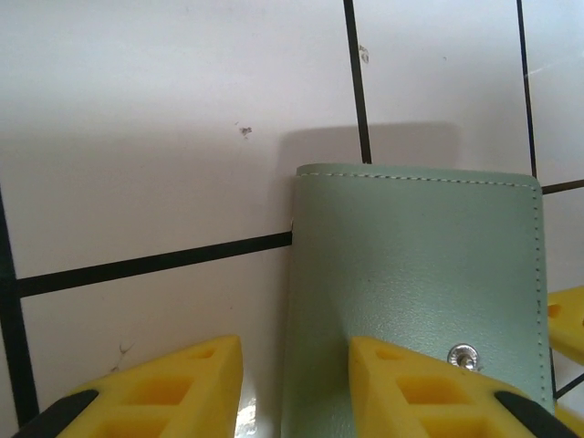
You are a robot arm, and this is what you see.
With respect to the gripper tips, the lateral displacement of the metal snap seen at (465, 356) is 5 cm to the right.
